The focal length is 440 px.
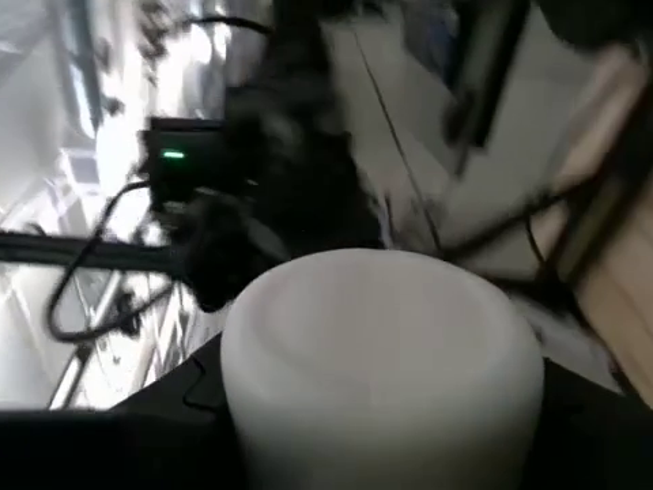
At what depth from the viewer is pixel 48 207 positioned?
3.30m

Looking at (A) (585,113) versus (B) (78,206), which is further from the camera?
(B) (78,206)

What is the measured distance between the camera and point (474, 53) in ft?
2.78

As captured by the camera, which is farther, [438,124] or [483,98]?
[438,124]

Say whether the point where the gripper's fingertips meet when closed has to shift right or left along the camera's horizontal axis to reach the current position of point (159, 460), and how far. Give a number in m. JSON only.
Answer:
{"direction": "left", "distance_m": 0.023}

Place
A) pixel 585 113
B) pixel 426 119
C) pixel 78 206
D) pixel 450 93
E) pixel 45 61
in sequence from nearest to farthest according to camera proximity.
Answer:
pixel 585 113 → pixel 450 93 → pixel 426 119 → pixel 45 61 → pixel 78 206

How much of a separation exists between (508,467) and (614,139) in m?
0.62

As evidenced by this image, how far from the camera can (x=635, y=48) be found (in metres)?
0.53

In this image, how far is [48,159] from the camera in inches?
129.11

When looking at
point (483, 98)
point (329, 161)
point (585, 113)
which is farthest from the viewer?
point (483, 98)

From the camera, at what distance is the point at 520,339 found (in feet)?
0.23

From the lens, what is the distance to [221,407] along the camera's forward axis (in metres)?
0.06

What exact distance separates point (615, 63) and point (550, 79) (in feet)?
0.53

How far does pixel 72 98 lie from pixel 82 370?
1886mm

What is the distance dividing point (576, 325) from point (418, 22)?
839 millimetres

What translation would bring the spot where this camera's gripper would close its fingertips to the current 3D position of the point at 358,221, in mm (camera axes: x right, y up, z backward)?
(7, 30, -90)

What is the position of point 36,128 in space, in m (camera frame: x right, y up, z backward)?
(-2.124, 0.850, -3.128)

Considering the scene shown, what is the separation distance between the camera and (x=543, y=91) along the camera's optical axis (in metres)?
0.74

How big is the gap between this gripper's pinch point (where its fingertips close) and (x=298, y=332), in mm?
42

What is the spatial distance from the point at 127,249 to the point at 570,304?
1.990 feet

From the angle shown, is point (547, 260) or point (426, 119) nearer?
point (547, 260)

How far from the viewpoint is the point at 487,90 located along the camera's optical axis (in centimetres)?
81.1

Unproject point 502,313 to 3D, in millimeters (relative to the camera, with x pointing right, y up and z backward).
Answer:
(29, -11, -73)

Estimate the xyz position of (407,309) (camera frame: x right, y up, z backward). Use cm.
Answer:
(1.3, -1.1, -7.4)

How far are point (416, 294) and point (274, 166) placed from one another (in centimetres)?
13.9

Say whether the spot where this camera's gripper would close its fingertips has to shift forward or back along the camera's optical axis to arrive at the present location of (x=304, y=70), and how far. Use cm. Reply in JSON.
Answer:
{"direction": "forward", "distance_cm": 19.5}

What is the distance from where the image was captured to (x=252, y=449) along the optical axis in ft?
0.21
